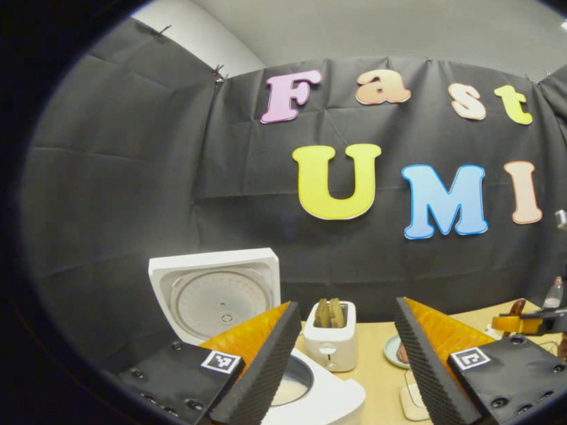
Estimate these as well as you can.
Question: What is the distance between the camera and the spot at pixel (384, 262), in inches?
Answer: It's 30.1 inches away.

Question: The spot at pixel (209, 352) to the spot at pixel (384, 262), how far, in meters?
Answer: About 0.821 meters, straight-line.

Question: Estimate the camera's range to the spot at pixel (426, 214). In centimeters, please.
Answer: 70.3 centimeters or so.

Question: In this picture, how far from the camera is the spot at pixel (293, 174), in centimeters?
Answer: The camera is 90.7 centimeters from the spot at pixel (293, 174).

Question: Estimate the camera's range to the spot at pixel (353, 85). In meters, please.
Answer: It's 0.832 meters away.

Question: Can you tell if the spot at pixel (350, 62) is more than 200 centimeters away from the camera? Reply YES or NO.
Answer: NO

